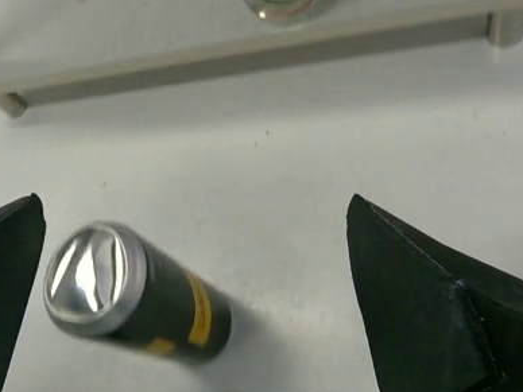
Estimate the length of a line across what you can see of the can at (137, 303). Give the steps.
Actual size ~ 5.1 cm
Edges: (127, 346), (152, 244)
Size in pixels = sqrt((152 - 127)**2 + (346 - 244)**2) = 105 px
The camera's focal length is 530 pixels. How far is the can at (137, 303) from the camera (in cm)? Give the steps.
Depth = focal length * actual size / size in pixels = 530 * 5.1 / 105 = 25.7 cm
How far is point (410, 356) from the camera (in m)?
0.10
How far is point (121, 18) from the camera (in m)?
0.47
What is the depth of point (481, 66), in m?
0.38
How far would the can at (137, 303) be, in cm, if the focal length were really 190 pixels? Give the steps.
Depth = focal length * actual size / size in pixels = 190 * 5.1 / 105 = 9.2 cm
